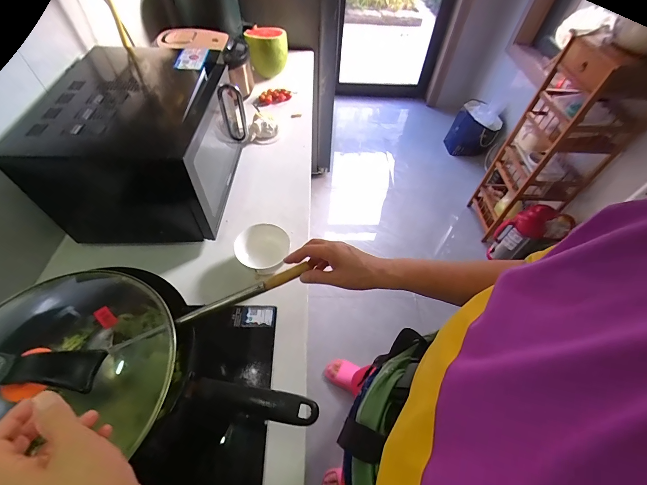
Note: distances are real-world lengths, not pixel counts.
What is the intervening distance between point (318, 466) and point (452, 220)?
2.187 metres

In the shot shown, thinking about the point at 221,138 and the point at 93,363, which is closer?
the point at 93,363

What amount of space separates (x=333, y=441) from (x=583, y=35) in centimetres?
192.9

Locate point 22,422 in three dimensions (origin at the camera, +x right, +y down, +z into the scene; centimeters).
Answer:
(-24.0, 14.4, 24.0)

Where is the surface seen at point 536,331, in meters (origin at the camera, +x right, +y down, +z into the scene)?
(0.148, 0.062, 0.208)

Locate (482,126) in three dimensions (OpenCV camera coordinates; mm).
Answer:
(1191, -869, 2260)

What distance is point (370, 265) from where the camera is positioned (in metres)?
0.419

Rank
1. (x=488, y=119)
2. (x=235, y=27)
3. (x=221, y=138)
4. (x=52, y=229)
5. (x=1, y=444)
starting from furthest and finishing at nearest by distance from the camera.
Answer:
(x=488, y=119)
(x=235, y=27)
(x=221, y=138)
(x=52, y=229)
(x=1, y=444)

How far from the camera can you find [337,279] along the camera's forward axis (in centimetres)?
42.7

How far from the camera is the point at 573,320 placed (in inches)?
7.65

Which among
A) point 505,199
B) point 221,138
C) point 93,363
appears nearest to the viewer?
point 93,363

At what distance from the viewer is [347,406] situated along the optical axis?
1.270 m

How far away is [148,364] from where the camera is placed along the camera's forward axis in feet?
1.483

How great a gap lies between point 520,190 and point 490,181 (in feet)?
1.680

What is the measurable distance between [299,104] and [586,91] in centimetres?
118.1

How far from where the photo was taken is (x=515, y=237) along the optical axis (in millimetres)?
1612

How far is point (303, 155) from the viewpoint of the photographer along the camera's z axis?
97.9 centimetres

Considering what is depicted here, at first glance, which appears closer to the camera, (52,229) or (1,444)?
(1,444)

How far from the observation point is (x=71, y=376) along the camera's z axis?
0.302 meters

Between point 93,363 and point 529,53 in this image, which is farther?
point 529,53

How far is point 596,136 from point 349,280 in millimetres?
1534

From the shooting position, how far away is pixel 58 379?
30.0cm

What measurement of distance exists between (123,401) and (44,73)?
75.9cm
